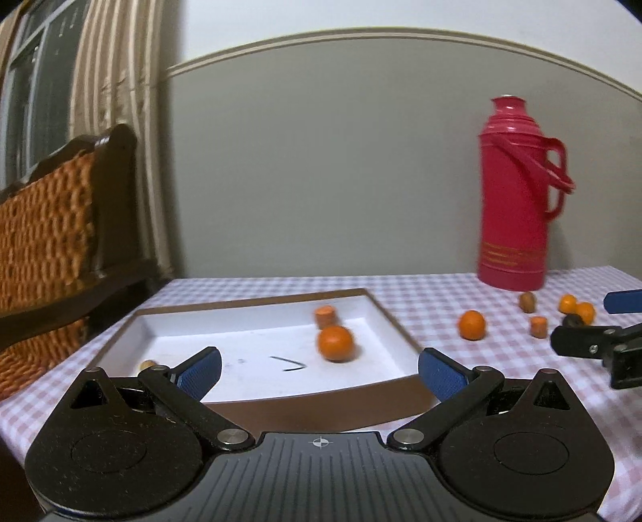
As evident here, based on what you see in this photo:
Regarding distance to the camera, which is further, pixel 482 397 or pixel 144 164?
pixel 144 164

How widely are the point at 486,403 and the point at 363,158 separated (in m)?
0.60

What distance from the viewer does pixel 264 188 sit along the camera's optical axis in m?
0.64

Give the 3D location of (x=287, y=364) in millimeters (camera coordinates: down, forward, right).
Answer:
(98, 320, -37)

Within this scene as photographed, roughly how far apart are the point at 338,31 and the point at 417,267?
1.912 ft

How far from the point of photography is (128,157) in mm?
565

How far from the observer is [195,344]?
36.5 centimetres

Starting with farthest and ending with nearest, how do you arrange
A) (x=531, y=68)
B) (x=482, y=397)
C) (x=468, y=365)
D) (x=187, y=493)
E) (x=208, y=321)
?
(x=531, y=68), (x=208, y=321), (x=468, y=365), (x=482, y=397), (x=187, y=493)

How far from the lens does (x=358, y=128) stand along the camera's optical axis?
1.901 ft

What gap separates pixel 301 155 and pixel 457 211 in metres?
0.36

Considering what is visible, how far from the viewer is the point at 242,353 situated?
34.6 cm

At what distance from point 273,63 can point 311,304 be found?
556 mm

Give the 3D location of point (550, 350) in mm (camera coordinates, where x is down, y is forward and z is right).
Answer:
(93, 284, 287)

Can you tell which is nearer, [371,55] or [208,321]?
[208,321]

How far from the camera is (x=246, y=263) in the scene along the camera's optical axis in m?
0.70

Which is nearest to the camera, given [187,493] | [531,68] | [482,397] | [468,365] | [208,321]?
[187,493]

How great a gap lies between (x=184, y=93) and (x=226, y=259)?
0.45 m

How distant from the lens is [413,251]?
63.7 cm

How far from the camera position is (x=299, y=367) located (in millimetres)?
315

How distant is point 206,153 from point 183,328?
45.0cm

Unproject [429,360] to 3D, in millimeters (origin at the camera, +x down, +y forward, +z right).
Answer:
(38, 126, 49)

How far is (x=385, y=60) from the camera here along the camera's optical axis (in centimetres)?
52.2
